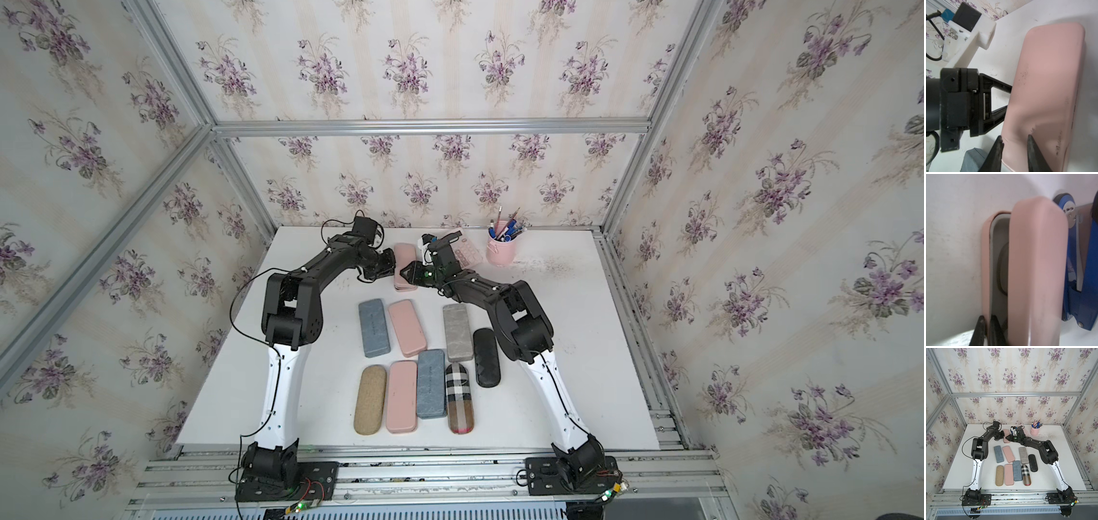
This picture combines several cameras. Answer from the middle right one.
Guess how far point column 1089, row 233 is from the lens. Report lengths in inches. Just the number.
Answer:
4.9
What's the spatial distance between point column 953, row 254 and point column 1072, row 275? Report lengths in inches. Just the number.
Answer:
5.7
Is it the case that point column 953, row 254 lies farther from the camera than point column 1097, row 220?
Answer:
nope
What's farther from the viewpoint: point column 1067, row 331 or point column 955, row 236?
Answer:
point column 1067, row 331
What's the camera depth reading for point column 985, row 308? Report lengths in inches. Just the number.
Answer:
3.5
What is the depth value of point column 1072, row 275? Report lengths in inches. Just the number.
Answer:
6.1
